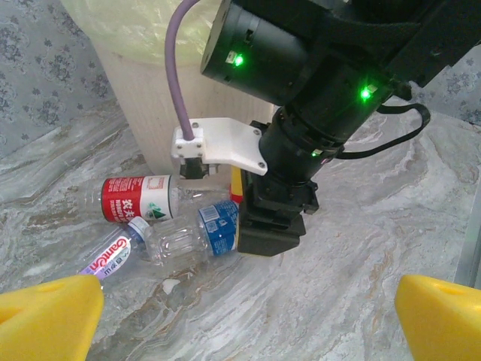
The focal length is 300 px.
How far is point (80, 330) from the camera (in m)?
0.08
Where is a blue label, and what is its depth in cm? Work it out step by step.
Position in the image: (219, 217)
Endpoints: (216, 204), (232, 250)
Apparent size = √((232 - 216)² + (250 - 204)²) = 49 px
True size ≈ 6.1 cm
Distance from the camera = focal length · true size / apparent size = 300 · 6.1 / 49 = 37.3 cm
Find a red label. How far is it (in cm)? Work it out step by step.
Position in the image: (121, 192)
Endpoints: (101, 199), (140, 199)
Apparent size = 140 - 101 = 39 px
True size ≈ 5.1 cm
Distance from the camera = focal length · true size / apparent size = 300 · 5.1 / 39 = 39.2 cm
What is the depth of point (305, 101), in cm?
20.5
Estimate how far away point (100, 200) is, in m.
0.39
